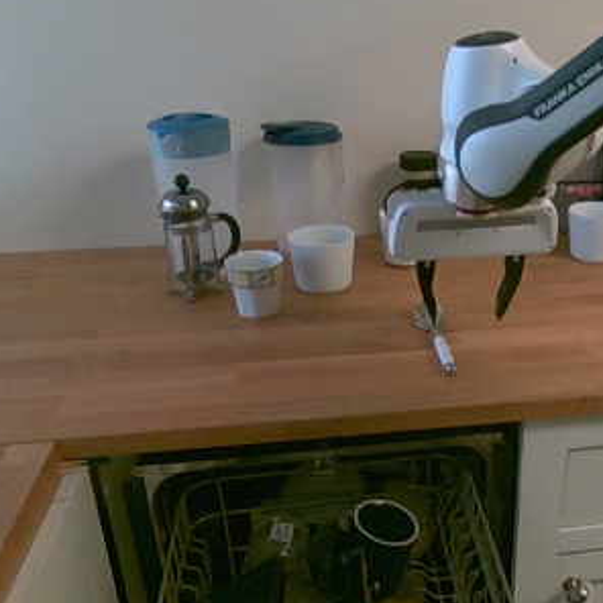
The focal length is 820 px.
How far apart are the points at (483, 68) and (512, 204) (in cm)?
15.4
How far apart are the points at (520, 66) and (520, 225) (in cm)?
19.9
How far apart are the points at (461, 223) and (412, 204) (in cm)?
6.3
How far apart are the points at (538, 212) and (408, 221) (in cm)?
15.2
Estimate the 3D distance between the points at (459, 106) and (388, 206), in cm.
14.9
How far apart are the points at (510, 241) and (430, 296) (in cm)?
12.0
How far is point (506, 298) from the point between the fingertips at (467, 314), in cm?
5.5
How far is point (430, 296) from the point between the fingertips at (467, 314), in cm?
6.4
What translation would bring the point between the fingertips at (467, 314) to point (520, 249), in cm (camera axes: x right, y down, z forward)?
6.0, -7.7, -6.8
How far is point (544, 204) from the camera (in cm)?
93.7
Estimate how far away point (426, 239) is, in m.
0.95
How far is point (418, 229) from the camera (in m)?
0.94
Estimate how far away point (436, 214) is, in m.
0.94
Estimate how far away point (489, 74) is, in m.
0.82
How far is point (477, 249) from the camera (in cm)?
96.8
